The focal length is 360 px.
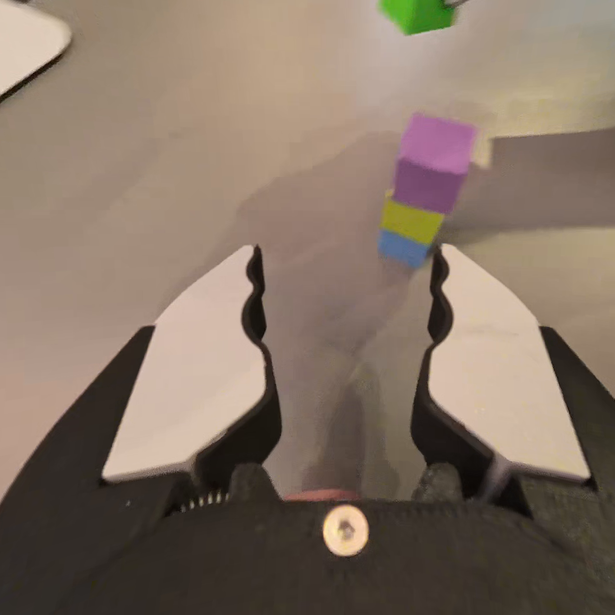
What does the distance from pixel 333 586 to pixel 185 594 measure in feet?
0.06

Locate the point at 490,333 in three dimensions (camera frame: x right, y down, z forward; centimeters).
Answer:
(4.4, 0.6, 8.3)

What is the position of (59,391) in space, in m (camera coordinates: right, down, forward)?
(-0.109, 0.036, 0.181)

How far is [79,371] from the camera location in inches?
7.23

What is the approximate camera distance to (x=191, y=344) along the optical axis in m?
0.09

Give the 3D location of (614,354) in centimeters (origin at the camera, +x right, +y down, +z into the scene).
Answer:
(15.3, 2.3, 16.6)

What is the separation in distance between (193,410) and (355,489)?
0.11 metres

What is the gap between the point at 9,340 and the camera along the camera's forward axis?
7.54 inches

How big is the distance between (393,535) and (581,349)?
0.564ft

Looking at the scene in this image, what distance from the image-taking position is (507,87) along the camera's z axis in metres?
0.23

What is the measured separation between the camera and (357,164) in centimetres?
21.7

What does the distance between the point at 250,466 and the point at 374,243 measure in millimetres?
155

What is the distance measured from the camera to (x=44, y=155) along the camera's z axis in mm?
233

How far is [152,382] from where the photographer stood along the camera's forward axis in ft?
0.26

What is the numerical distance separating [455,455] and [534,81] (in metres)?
0.29

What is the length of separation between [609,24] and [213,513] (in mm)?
418

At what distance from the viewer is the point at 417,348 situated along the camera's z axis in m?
0.17

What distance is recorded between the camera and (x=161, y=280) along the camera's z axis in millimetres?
198
